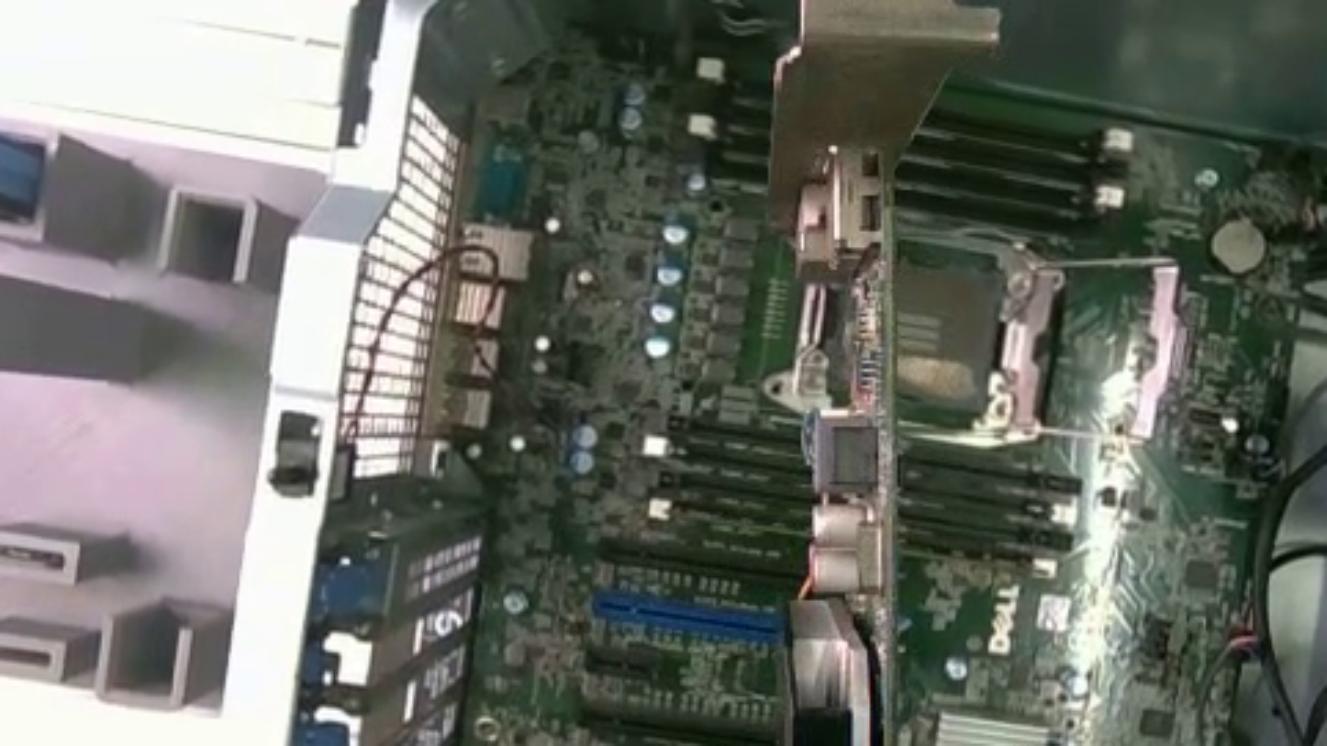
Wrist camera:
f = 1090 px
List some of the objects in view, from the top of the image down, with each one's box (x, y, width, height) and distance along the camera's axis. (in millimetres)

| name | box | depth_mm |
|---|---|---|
| black ram slot | [675, 435, 132, 41] | 397 |
| black ram slot | [597, 540, 210, 44] | 399 |
| black ram slot | [584, 644, 85, 33] | 399 |
| black ram slot | [578, 696, 201, 50] | 402 |

